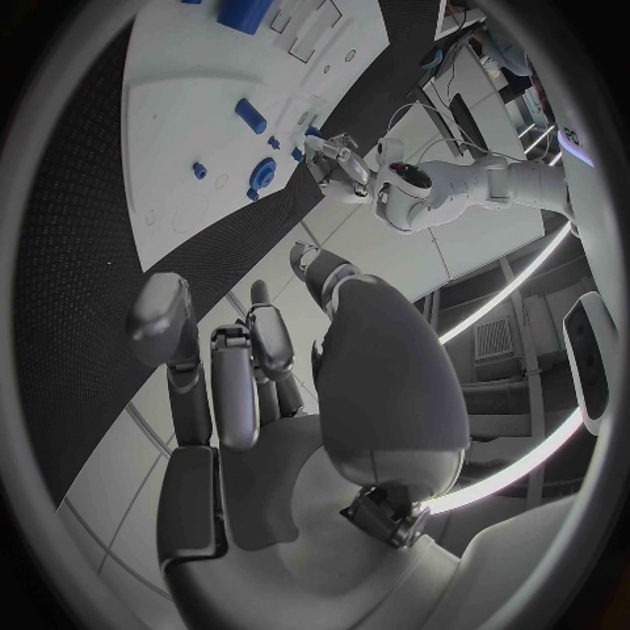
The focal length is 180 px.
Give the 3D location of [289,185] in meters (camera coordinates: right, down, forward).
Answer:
(-0.062, -0.317, 0.492)

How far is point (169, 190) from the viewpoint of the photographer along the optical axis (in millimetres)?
141

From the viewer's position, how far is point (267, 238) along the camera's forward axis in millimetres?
767

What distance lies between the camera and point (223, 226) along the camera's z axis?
0.350 meters

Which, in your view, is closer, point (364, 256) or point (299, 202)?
point (299, 202)

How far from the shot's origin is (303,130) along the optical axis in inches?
10.82

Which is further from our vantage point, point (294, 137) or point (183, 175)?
point (294, 137)

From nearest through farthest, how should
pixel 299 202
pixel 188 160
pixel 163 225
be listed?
pixel 188 160
pixel 163 225
pixel 299 202

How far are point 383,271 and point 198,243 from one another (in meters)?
1.552

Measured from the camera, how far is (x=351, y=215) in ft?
4.936

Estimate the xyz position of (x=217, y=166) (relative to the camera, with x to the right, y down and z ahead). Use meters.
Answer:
(-0.120, -0.154, 0.182)

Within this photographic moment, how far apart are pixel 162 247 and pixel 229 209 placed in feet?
0.478

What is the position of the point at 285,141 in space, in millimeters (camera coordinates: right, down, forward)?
(-44, -256, 267)

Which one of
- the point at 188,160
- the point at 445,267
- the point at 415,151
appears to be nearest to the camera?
the point at 188,160

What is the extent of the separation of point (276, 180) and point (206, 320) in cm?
95.9

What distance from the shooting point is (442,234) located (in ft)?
3.875

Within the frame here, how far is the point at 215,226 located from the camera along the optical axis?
0.318 m

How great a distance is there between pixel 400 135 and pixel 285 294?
148.1 cm

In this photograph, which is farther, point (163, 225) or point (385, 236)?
point (385, 236)

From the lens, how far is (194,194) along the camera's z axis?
0.189 m

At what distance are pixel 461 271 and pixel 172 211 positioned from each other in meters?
1.831

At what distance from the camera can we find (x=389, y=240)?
142.5 cm

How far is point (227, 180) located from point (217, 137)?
0.092 meters
